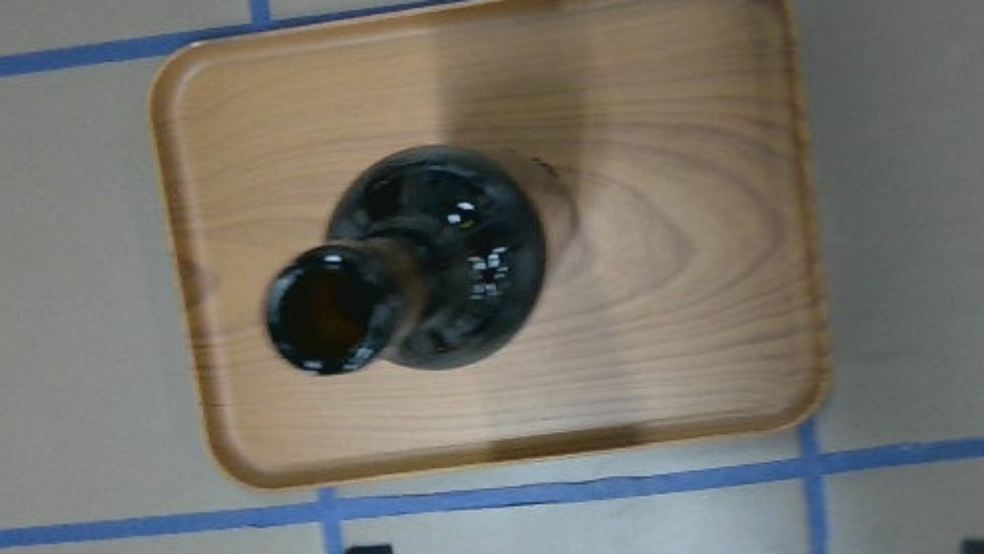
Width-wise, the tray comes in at 313 mm.
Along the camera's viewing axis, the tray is 451 mm out.
